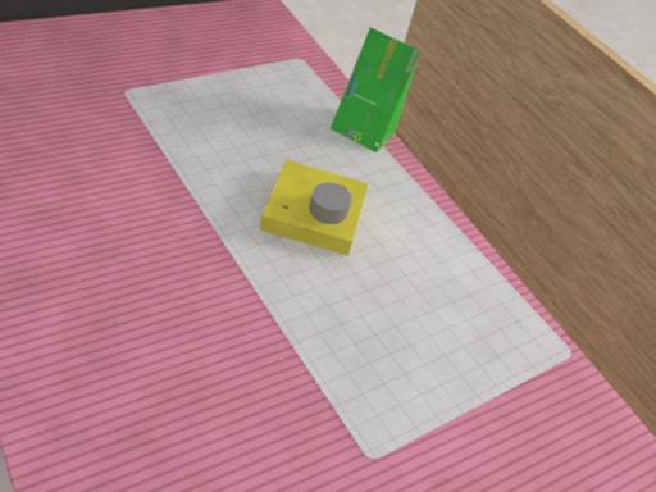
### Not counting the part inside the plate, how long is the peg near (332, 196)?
About 23 mm

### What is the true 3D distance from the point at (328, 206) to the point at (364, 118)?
About 208 mm

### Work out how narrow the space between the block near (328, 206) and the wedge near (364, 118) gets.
About 95 mm

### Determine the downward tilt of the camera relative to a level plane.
About 45°

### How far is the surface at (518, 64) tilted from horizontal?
About 90°

